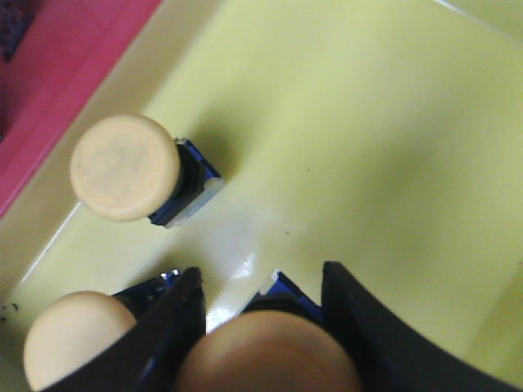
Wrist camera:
To put the yellow button near (126, 158) dead centre, is aiming the camera a bit more to the left the correct fix?

yes

Should a rope on the yellow tray near (356, 122) be pulled leftwards to centre it in the frame?

yes

